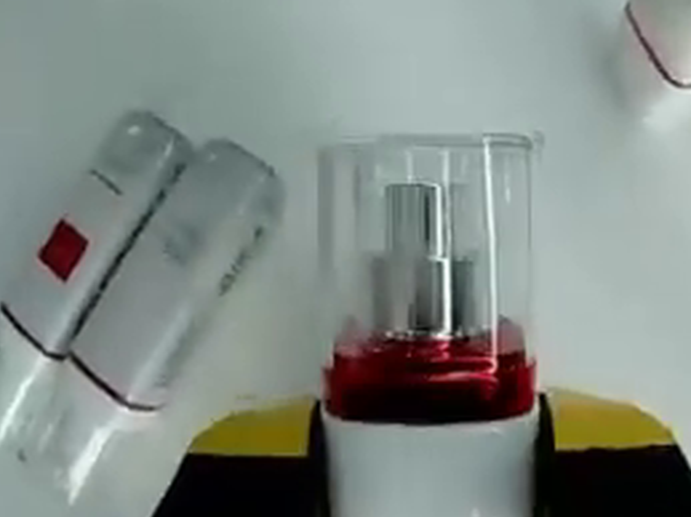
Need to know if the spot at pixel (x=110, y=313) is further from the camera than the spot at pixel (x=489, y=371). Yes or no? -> Yes.
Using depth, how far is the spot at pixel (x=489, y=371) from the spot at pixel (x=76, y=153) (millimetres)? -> ~180mm.
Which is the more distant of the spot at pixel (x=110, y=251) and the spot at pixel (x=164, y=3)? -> The spot at pixel (x=164, y=3).
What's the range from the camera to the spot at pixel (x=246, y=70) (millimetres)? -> ~204mm.
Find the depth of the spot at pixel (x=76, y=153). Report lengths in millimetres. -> ~202mm.
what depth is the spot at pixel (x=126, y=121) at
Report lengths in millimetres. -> ~174mm.
